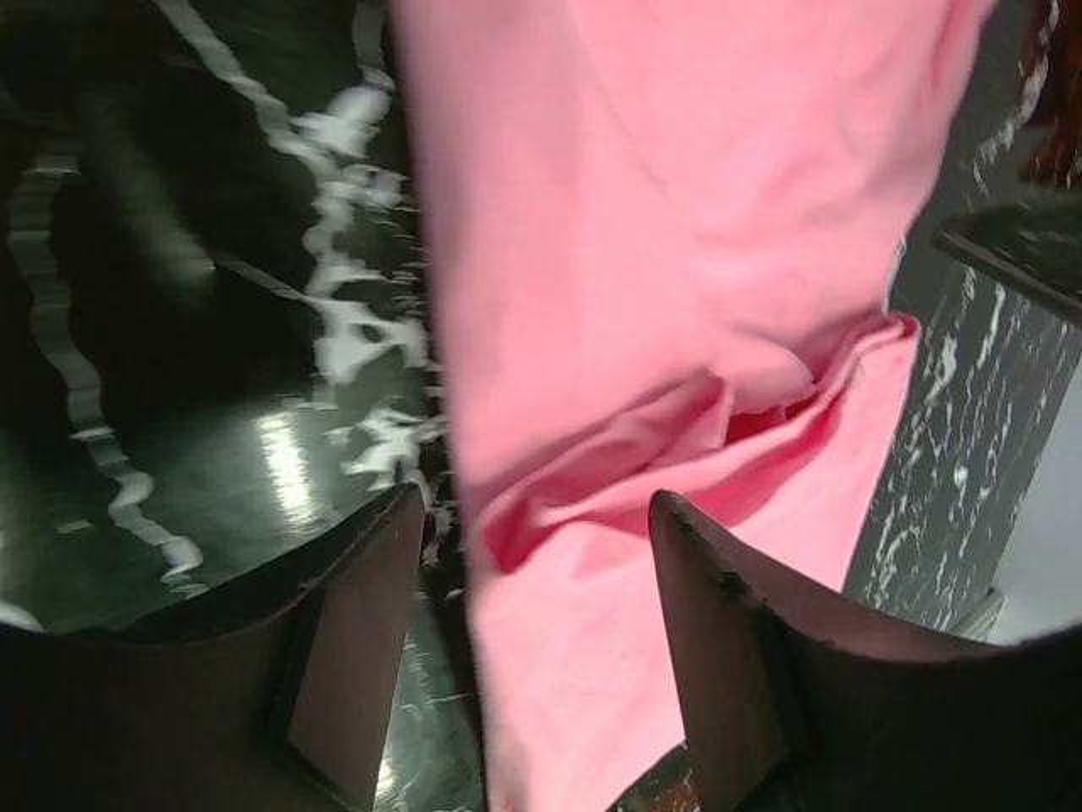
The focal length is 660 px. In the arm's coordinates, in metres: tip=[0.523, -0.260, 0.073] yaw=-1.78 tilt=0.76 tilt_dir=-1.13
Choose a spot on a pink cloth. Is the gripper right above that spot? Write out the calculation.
Pink cloth: pixel (673, 190)
Spot straight below the gripper: (442, 428)
Gap right in the picture ~ 0.079 m
Gap up in the picture ~ 0.059 m
Picture right, in the arm's axes = (cos(yaw), sin(yaw)) = (cos(-1.78), sin(-1.78)) = (-0.208, -0.978)
Picture up, in the arm's axes = (-sin(yaw), cos(yaw)) = (0.978, -0.208)
Move = gap right * picture right + gap up * picture up = 0.079 * (-0.208, -0.978) + 0.059 * (0.978, -0.208) = (0.041, -0.090) m
New position = tip + move = (0.523, -0.260) + (0.041, -0.090) = (0.564, -0.350) m
Distance to move = sqrt(0.041**2 + (-0.090)**2) = 0.099 m
Lined up (within 0.02 m)? 0.099 >= 0.02, so no
